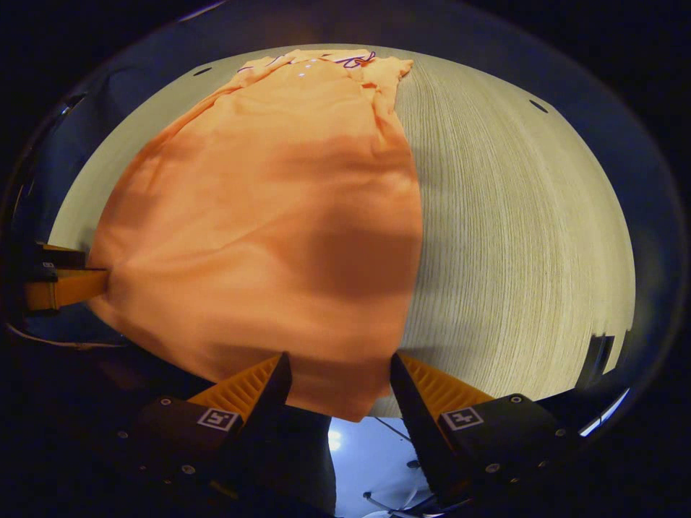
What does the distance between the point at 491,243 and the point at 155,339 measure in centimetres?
27.0

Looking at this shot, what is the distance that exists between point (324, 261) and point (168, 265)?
0.380 ft

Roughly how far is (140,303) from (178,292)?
46 mm

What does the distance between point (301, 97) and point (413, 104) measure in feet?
0.417

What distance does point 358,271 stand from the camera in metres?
0.139

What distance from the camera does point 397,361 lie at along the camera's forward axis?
124mm

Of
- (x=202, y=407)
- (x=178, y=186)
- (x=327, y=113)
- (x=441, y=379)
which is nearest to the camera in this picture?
(x=202, y=407)

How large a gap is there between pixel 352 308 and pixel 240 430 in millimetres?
97

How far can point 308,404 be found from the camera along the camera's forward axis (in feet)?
0.407

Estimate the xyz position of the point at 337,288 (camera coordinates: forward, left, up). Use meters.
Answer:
(0.136, 0.004, -0.020)

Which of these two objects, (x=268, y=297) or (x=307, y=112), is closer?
(x=268, y=297)

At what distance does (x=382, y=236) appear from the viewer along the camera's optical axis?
0.145 meters

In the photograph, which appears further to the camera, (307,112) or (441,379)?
(307,112)

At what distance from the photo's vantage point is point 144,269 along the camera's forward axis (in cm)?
13.0

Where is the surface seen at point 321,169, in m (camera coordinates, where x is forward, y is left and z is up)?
(0.157, 0.017, 0.074)

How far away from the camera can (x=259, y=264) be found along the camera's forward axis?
0.137m

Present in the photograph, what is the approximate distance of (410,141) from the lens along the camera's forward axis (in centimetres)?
18.0

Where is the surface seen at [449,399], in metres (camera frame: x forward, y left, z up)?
(0.082, -0.050, -0.074)

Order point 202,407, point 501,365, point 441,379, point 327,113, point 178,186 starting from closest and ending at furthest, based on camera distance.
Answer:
point 202,407 < point 441,379 < point 501,365 < point 178,186 < point 327,113

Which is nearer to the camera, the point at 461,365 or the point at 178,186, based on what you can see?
the point at 461,365

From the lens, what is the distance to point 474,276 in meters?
0.143

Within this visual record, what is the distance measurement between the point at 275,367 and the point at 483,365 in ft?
0.453

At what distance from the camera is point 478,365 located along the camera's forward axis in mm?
125
